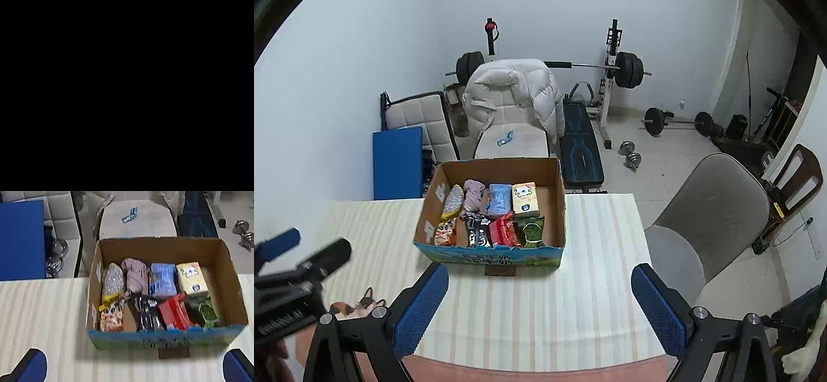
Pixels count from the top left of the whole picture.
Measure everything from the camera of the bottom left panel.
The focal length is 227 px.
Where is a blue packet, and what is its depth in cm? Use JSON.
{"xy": [162, 284], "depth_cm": 56.7}
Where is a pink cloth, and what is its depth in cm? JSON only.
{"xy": [135, 274], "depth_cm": 57.6}
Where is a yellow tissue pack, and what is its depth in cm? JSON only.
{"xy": [191, 278], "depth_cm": 56.0}
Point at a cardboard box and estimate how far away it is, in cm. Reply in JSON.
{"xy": [234, 289], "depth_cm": 49.8}
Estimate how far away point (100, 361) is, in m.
0.50
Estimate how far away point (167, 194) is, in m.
1.26
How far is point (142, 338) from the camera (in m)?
0.46
